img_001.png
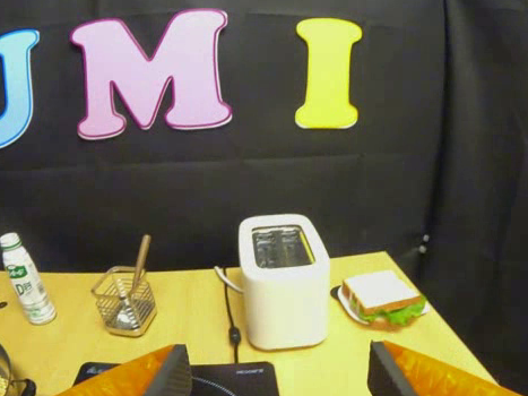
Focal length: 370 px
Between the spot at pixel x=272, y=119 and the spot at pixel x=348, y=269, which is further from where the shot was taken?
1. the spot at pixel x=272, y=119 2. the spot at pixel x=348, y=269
1
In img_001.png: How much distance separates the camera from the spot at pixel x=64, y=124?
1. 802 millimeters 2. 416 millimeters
1
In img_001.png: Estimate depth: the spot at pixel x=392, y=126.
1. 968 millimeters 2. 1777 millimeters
1
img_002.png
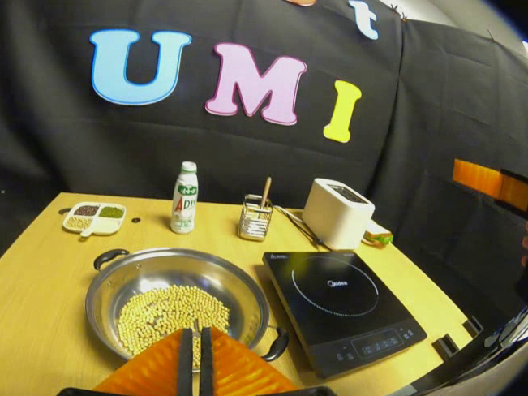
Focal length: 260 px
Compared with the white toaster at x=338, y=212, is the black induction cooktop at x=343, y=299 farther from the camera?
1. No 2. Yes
1
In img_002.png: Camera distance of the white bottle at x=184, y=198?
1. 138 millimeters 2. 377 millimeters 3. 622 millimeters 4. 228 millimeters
3
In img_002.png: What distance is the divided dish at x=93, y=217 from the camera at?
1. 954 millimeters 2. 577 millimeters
2
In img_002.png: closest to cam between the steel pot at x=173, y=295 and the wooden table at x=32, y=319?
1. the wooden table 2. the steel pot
1
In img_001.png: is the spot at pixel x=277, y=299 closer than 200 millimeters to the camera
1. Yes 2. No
2
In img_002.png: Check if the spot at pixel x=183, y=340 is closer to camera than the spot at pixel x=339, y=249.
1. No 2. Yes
2
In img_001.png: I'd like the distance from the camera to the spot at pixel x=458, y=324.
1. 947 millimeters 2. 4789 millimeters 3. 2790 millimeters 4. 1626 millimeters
1
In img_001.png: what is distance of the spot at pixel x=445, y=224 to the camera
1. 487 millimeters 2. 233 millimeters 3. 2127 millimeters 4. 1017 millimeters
4
